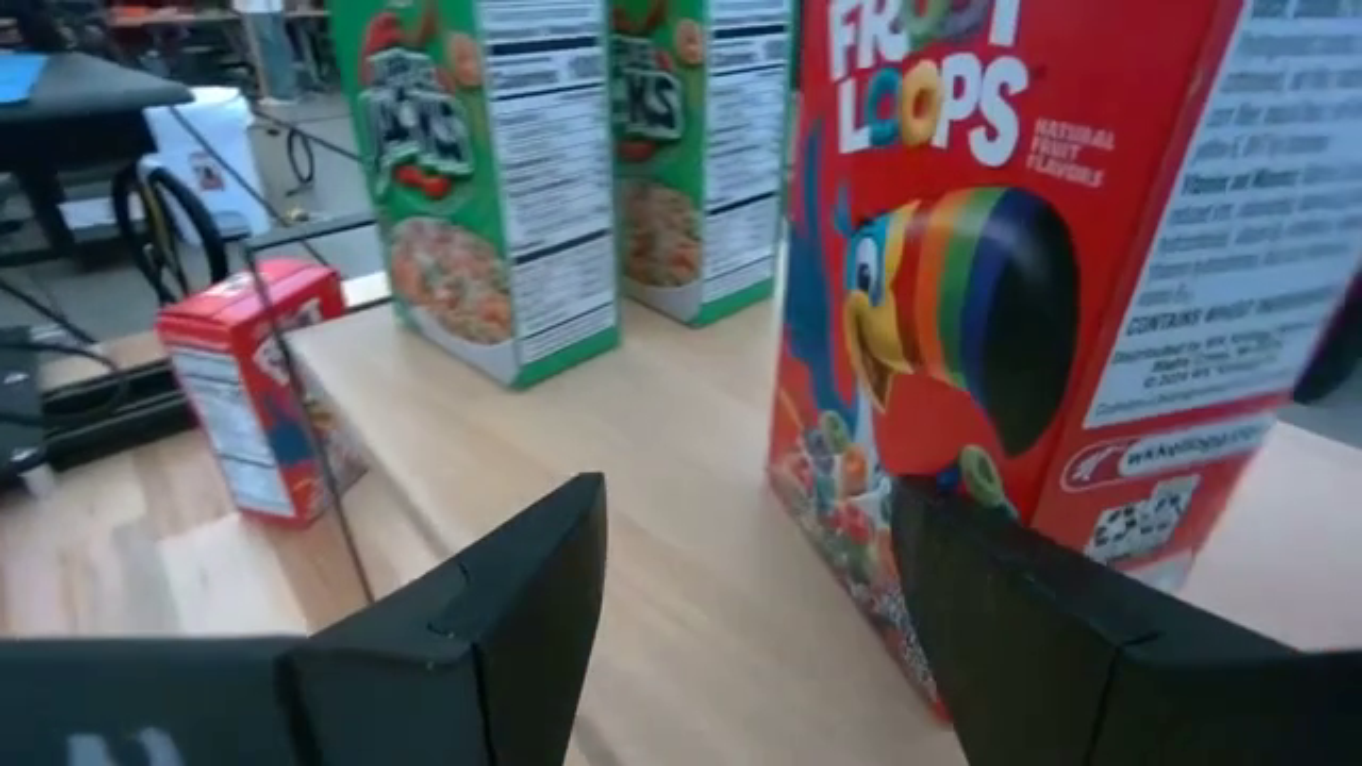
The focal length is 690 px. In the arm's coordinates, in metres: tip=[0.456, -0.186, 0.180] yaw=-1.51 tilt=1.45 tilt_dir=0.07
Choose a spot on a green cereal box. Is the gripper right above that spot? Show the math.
Green cereal box: at (475, 75)
Spot straight below the gripper: (755, 654)
Gap right in the picture: about -0.057 m
Gap up in the picture: about 0.084 m
Picture right, in the arm's axes = (cos(yaw), sin(yaw)) = (cos(-1.51), sin(-1.51)) = (0.061, -0.998)
Picture up, in the arm's axes = (-sin(yaw), cos(yaw)) = (0.998, 0.061)
Move = gap right * picture right + gap up * picture up = -0.057 * (0.061, -0.998) + 0.084 * (0.998, 0.061) = (0.080, 0.062) m
Goal = tip + move = (0.456, -0.186) + (0.080, 0.062) = (0.536, -0.124) m
Length of the move = sqrt(0.080^2 + 0.062^2) = 0.101 m
Lined up (within 0.02 m)? 0.101 >= 0.02, so no
